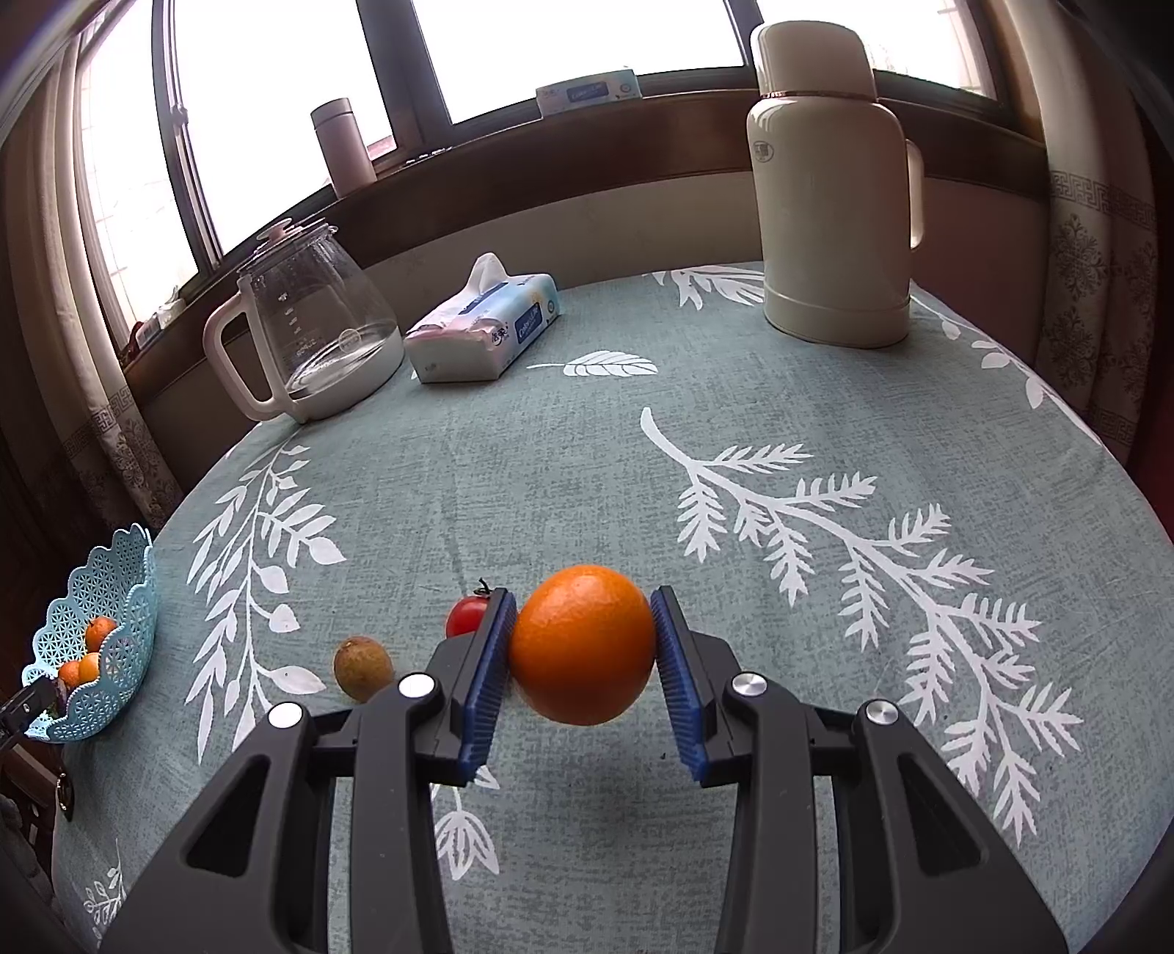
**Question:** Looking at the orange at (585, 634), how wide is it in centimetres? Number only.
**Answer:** 3.5

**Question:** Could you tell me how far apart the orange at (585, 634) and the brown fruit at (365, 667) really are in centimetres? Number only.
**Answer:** 10.6

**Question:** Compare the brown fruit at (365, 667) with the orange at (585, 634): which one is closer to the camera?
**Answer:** orange

